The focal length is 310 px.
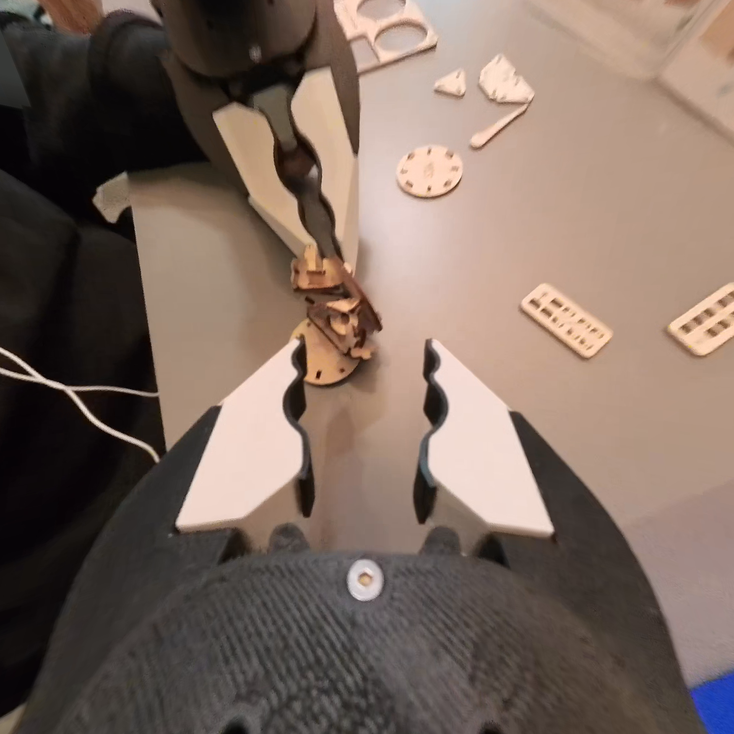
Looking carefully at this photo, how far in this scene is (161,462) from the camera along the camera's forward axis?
0.244ft

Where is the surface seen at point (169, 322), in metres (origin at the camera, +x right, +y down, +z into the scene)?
(-0.152, -0.034, 0.238)

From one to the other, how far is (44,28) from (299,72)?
307 millimetres

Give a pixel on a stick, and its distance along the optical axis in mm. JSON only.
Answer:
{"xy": [498, 127], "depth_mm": 257}

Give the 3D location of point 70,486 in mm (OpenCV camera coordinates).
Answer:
(-204, 82, 212)

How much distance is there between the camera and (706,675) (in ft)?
0.46

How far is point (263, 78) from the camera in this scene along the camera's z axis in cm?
15.9

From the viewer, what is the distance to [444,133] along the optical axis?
0.27 m

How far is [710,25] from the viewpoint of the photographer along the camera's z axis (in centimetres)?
22.3

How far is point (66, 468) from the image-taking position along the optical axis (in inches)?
8.25

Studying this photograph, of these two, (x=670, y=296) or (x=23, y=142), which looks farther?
(x=23, y=142)

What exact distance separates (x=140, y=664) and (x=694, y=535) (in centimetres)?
23.5

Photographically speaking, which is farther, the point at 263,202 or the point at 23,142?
the point at 23,142

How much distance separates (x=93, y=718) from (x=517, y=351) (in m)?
0.21

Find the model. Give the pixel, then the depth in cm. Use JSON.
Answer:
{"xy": [337, 314], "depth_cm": 16.6}

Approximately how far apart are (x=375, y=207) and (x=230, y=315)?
144 millimetres

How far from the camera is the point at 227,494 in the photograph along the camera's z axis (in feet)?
0.22

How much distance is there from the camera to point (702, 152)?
23.0cm

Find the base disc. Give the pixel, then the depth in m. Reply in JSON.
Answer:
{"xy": [325, 369], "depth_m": 0.206}

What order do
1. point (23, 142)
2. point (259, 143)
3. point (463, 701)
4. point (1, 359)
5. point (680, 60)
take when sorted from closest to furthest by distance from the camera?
point (463, 701), point (259, 143), point (1, 359), point (680, 60), point (23, 142)

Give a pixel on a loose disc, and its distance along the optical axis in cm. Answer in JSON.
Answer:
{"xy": [430, 171], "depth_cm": 25.2}
